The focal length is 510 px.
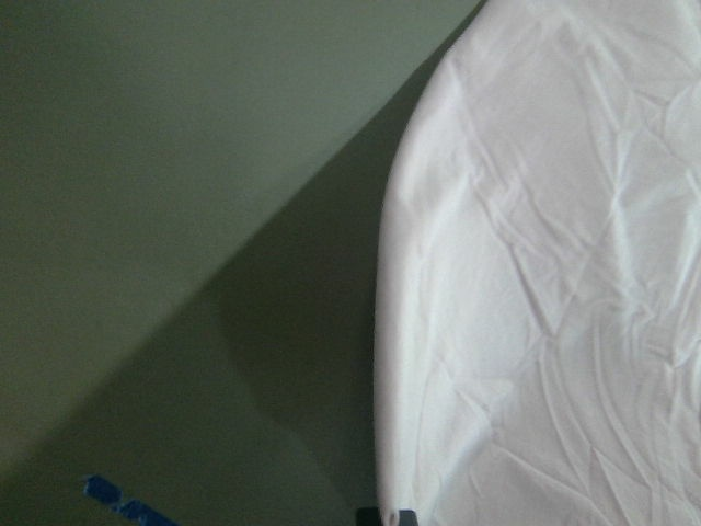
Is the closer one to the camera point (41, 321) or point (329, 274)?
point (41, 321)

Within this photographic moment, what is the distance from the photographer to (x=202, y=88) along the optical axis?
288 mm

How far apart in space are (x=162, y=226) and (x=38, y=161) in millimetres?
67

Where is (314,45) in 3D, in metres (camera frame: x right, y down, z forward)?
(-0.022, -0.136, 0.313)

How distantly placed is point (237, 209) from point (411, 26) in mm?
170

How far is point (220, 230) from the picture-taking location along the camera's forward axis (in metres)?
0.290

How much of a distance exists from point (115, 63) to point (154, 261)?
10.8cm

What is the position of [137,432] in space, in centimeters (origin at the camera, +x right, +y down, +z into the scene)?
(-11.4, 8.9, 27.1)

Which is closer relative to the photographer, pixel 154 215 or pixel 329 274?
pixel 154 215

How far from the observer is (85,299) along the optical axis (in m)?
0.264

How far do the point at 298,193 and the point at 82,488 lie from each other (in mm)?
197

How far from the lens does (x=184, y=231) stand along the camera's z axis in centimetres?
28.3

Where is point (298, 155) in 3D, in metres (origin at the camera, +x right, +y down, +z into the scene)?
(-0.032, -0.067, 0.308)

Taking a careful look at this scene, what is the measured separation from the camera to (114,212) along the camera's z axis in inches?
10.63

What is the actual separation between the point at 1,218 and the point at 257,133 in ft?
0.456

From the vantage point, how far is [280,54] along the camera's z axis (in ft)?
1.002

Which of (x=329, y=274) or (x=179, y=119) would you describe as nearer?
(x=179, y=119)

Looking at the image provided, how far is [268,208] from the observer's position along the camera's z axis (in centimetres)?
30.0

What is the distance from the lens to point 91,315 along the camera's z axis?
0.868 ft

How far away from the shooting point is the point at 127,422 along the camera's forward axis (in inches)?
10.61

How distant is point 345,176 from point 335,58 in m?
0.074
